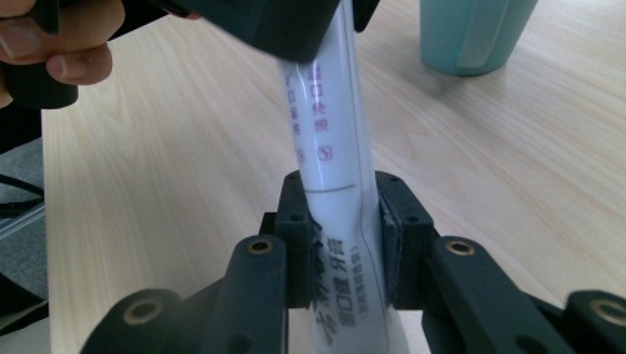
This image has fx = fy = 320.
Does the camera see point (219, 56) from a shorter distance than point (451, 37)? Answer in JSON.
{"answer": false}
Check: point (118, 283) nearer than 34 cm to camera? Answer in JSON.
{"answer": true}
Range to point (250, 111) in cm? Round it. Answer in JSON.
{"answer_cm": 27}
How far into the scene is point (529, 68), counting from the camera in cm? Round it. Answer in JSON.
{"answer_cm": 24}
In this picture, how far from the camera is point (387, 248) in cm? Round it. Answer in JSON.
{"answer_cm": 8}
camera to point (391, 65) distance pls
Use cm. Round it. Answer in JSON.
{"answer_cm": 27}
